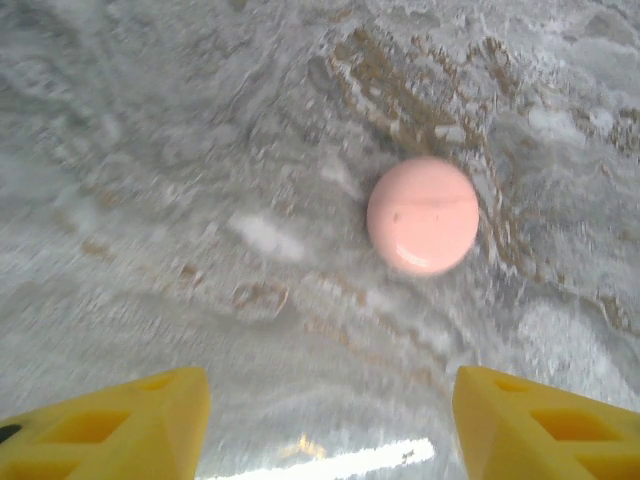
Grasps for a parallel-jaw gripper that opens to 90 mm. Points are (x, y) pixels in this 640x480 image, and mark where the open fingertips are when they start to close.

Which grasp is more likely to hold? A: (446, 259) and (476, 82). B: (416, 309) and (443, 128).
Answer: B

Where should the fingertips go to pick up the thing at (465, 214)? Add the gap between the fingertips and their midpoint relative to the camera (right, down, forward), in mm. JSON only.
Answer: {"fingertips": [[408, 295], [413, 135]], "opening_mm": 70, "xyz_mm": [41, -11, 174]}

